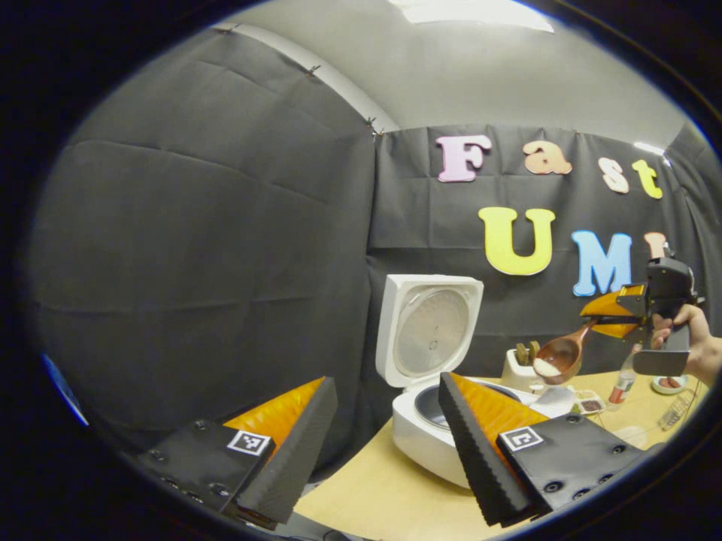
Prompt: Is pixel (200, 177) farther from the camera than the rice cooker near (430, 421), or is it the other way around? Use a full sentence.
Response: Between pixel (200, 177) and the rice cooker near (430, 421), the greater distance from the camera belongs to pixel (200, 177).

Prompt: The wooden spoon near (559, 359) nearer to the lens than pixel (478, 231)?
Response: Yes

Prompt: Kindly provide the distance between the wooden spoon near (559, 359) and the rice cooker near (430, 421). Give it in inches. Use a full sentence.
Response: The straight-line distance between the wooden spoon near (559, 359) and the rice cooker near (430, 421) is 9.5 inches.

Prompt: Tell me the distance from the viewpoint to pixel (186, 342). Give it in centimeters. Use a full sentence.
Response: Along the camera's viewing axis, pixel (186, 342) is 47.8 centimeters out.

